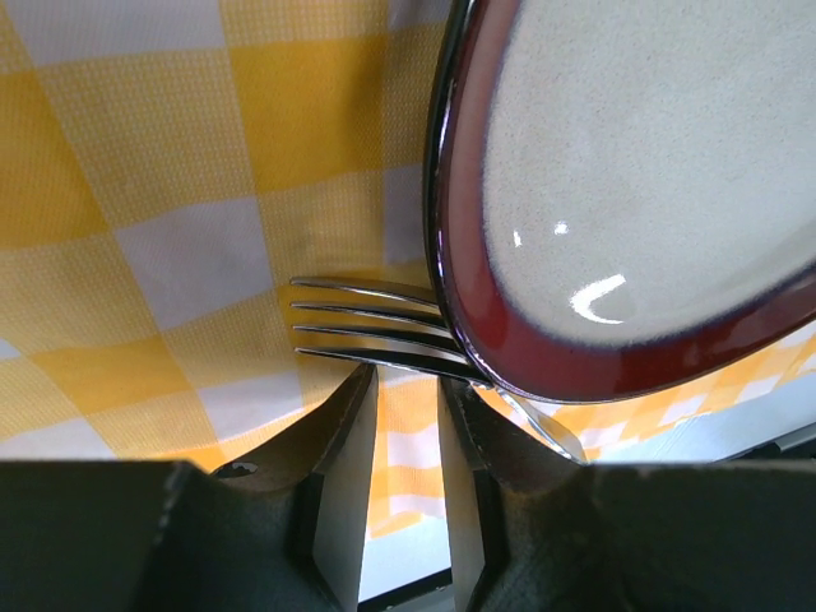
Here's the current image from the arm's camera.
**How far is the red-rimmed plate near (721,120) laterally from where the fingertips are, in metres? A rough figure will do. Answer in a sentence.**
The side-to-side move that centers the gripper on the red-rimmed plate near (721,120) is 0.07 m to the right.

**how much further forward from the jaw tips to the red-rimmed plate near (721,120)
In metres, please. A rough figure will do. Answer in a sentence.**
The along-axis distance from the fingertips to the red-rimmed plate near (721,120) works out to 0.02 m.

